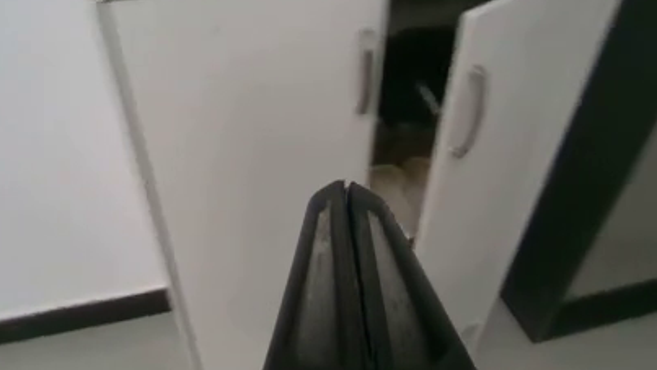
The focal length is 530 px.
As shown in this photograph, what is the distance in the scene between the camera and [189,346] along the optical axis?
29.44 inches

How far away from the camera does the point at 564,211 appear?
96.7 centimetres

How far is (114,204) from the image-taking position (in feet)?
3.062

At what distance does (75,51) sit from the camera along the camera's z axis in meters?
0.752

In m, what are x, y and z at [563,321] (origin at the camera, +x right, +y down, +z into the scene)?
(0.490, 0.288, 1.119)

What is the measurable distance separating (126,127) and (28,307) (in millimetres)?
729

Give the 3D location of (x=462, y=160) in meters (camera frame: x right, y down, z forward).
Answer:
(0.150, -0.027, 0.616)

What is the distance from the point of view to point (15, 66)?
0.739 m

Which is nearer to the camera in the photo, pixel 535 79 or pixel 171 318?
pixel 535 79

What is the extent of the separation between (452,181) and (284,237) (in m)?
0.219

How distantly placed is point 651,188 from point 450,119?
509 mm

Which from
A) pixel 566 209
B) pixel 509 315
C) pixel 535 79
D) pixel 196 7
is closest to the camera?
pixel 196 7

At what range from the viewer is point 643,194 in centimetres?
87.5

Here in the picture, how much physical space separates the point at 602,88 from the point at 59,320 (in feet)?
3.574

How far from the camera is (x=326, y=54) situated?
0.538 m

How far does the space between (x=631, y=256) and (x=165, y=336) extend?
3.067 feet

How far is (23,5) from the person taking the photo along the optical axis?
0.698 metres

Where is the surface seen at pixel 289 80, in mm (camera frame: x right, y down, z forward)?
(-40, -103, 542)

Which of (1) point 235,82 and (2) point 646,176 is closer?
(1) point 235,82

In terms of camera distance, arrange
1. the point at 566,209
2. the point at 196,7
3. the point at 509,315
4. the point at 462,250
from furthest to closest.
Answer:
the point at 509,315, the point at 566,209, the point at 462,250, the point at 196,7

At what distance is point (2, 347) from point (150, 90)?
870 mm

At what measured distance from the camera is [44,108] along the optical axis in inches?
31.01

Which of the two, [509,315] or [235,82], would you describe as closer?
[235,82]
